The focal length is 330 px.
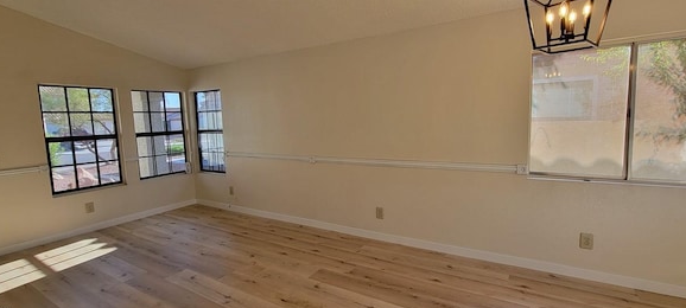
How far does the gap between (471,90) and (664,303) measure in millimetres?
2114

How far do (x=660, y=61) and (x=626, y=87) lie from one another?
0.83ft

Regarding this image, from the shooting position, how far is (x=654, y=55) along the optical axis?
2.39m

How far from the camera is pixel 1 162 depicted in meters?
3.55

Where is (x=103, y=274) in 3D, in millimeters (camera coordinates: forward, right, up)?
(3065, -2188, -1104)

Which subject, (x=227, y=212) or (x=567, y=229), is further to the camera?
(x=227, y=212)

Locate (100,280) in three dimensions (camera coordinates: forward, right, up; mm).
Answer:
(2955, -2141, -1116)

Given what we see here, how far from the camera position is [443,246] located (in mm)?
3327

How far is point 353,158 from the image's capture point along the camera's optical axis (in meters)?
3.81

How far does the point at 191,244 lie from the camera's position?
3.73 m

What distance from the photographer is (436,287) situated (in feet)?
8.80

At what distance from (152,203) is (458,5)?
4.80m

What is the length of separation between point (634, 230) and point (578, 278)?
0.57 metres

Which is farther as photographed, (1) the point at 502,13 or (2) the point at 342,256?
(2) the point at 342,256

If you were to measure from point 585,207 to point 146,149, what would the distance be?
213 inches

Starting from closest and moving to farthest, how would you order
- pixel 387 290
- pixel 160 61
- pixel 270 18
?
1. pixel 387 290
2. pixel 270 18
3. pixel 160 61

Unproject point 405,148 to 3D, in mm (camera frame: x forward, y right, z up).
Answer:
(3434, 651, 55)

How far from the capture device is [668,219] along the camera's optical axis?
7.96 ft

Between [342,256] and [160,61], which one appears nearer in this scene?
[342,256]

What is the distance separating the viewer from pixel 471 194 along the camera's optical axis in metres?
3.14

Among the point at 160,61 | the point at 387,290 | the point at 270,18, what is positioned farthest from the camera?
the point at 160,61

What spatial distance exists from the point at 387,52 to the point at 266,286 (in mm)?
2501

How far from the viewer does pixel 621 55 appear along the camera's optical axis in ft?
8.19
